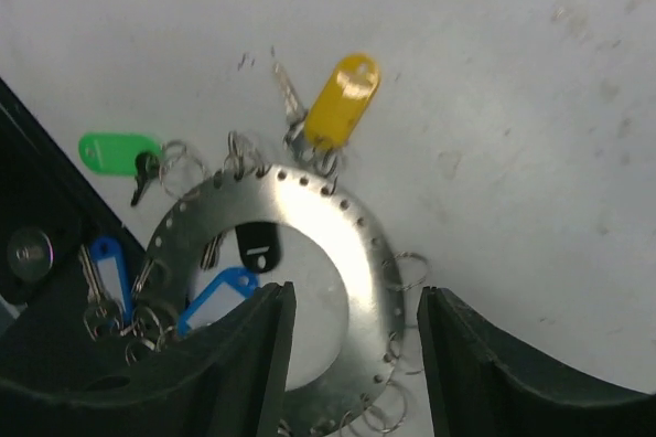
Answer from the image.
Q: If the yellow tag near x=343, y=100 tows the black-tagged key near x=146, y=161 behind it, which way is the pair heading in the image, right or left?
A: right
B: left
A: A
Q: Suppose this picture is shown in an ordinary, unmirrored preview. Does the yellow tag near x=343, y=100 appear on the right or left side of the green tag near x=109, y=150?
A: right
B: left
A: A
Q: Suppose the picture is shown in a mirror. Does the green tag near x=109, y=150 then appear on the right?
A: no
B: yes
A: B
